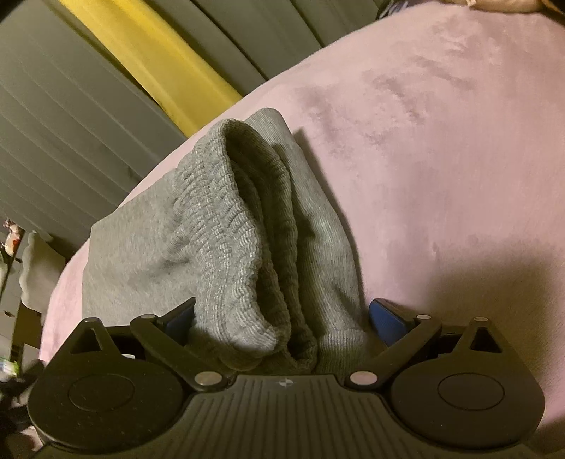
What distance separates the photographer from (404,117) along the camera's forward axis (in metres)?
0.18

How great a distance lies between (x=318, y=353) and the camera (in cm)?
11.8

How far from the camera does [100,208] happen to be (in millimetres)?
1320

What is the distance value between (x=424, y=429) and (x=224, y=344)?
0.09 m

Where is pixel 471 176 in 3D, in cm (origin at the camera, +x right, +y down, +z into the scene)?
(11.6, -4.0, 13.2)

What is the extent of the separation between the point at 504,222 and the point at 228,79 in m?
1.14

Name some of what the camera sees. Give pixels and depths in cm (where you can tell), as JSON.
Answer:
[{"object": "blanket", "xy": [441, 159], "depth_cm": 14.9}, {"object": "pants", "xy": [230, 230]}]

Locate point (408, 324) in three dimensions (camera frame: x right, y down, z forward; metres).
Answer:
(0.048, 0.033, 0.092)

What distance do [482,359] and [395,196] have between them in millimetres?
123

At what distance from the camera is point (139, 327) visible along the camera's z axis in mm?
78

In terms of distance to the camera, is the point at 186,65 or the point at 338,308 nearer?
the point at 338,308

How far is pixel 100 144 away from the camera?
1021 millimetres

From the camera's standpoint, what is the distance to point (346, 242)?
15.8 centimetres

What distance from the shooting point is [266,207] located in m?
0.15

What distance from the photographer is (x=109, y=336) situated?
6.8 centimetres

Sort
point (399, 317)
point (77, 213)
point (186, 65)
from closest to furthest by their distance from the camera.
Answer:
point (399, 317) → point (186, 65) → point (77, 213)

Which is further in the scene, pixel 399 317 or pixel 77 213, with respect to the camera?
pixel 77 213

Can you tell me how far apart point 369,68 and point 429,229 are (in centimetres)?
22.0
